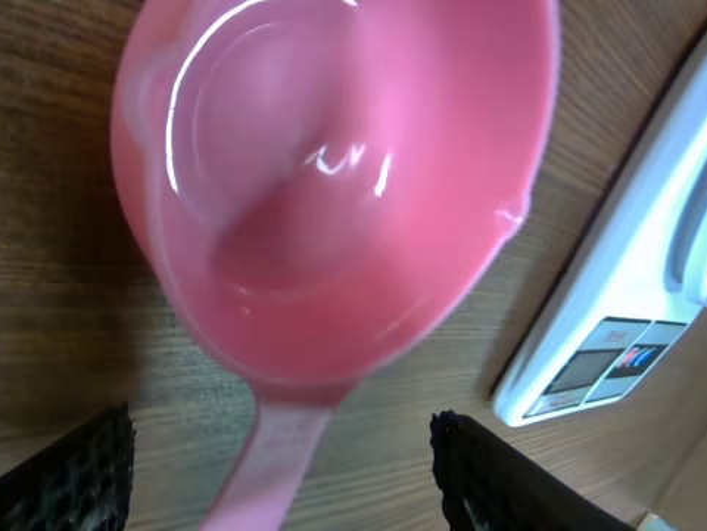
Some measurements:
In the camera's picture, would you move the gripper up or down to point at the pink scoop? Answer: Up.
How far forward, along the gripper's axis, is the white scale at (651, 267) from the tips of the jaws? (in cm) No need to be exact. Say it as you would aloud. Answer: Ten centimetres.
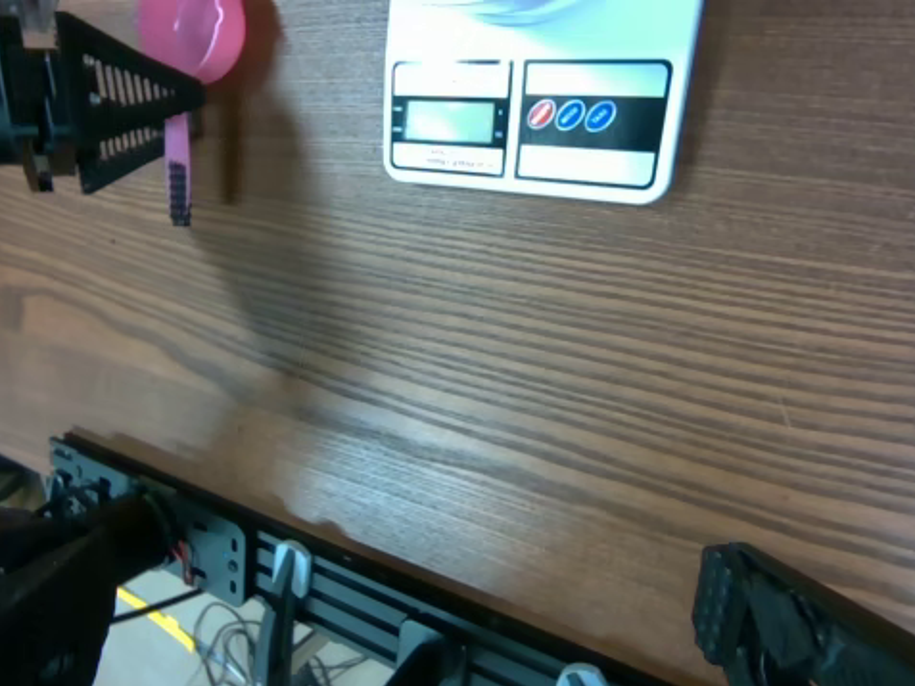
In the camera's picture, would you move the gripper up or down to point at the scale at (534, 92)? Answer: Up.
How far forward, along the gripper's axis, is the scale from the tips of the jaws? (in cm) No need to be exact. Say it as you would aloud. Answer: Twenty-five centimetres.
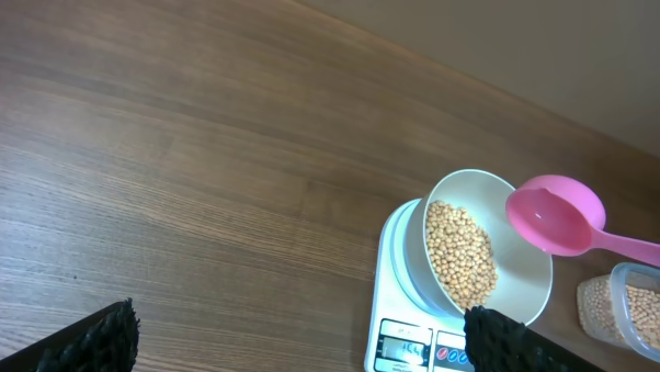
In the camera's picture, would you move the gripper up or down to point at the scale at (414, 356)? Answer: Down.
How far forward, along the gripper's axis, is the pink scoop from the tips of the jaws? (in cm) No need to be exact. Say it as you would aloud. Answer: Nineteen centimetres.
